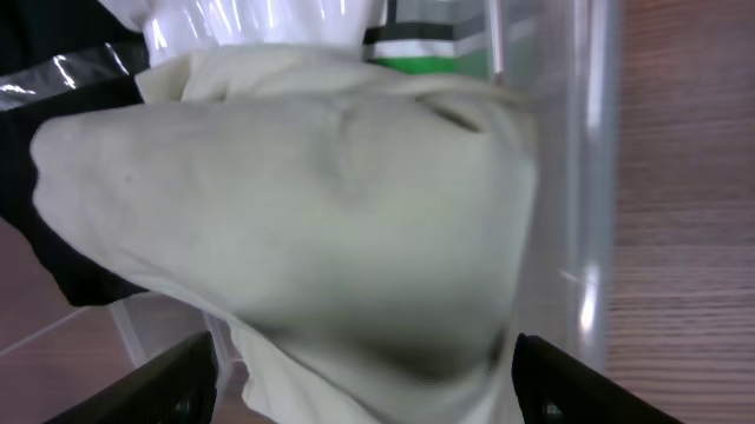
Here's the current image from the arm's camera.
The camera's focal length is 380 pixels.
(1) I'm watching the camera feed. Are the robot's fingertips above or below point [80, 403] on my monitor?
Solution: above
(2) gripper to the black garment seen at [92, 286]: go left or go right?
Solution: left
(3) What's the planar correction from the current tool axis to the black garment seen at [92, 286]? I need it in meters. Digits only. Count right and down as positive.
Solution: -0.151, 0.050
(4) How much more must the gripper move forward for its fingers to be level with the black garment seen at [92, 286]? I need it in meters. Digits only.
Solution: 0.094
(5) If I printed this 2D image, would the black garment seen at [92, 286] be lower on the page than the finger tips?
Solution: no
